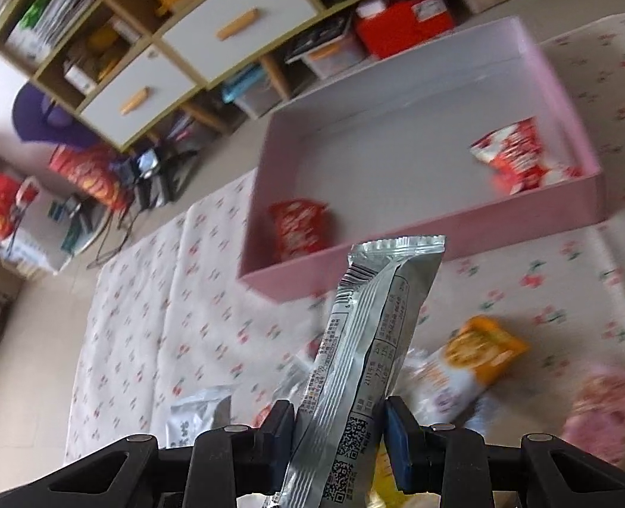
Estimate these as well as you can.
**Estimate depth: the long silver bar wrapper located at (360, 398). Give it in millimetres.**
around 113 millimetres

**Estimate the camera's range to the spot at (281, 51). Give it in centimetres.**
around 112.2 centimetres

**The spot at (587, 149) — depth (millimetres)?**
around 215 millimetres

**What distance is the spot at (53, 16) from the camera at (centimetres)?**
around 91.0 centimetres

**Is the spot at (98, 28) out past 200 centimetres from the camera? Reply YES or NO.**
NO

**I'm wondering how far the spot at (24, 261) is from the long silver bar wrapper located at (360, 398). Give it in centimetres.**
around 220.5 centimetres

